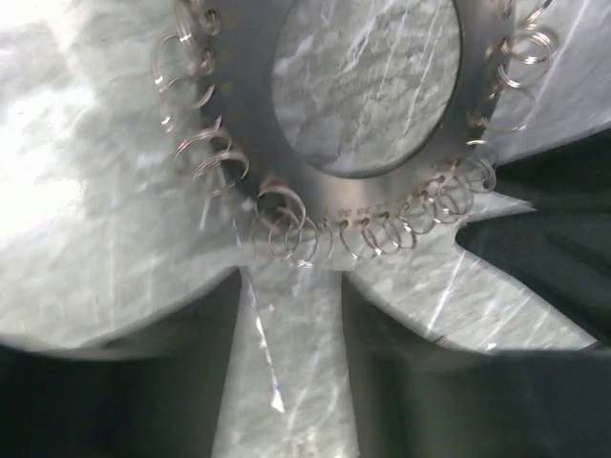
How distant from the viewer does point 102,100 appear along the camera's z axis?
0.122m

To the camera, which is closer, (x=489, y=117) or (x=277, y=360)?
(x=489, y=117)

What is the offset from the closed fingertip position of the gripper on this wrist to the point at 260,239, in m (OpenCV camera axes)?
(-0.014, -0.014, 0.021)

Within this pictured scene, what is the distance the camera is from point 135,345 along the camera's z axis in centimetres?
7.3

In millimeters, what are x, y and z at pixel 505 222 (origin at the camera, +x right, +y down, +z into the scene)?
(79, -3, 146)

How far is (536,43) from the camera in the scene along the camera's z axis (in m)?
0.174

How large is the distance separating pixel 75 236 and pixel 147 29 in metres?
0.079

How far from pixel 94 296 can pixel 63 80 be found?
0.277 ft

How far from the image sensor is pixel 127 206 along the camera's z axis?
0.465 feet

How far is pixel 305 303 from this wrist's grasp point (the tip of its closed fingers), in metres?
0.055

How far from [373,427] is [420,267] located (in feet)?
0.463

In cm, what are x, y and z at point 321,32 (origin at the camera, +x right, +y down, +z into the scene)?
(0.6, -7.3, 13.7)

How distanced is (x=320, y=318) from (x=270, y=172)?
0.308 ft

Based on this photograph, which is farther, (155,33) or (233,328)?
(233,328)

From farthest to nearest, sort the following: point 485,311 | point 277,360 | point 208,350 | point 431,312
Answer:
point 485,311 > point 431,312 > point 277,360 > point 208,350

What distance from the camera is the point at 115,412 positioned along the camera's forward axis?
0.060m

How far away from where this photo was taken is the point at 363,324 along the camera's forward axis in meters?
0.108

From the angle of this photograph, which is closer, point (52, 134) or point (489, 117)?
point (52, 134)

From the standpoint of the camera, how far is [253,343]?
0.657 feet

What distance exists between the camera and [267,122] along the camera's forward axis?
146 millimetres

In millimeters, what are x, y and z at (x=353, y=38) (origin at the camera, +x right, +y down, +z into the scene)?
(19, -74, 142)

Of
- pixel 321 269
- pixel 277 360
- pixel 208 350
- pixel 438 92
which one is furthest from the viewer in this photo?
pixel 277 360

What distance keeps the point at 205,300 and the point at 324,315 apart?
109mm

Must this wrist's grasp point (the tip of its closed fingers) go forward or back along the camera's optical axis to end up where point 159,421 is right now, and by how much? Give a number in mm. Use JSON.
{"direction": "back", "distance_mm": 72}

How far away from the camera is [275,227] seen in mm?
170

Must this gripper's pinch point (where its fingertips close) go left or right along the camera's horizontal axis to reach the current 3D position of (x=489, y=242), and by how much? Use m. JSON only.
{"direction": "right", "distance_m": 0.082}

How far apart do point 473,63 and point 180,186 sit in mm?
138
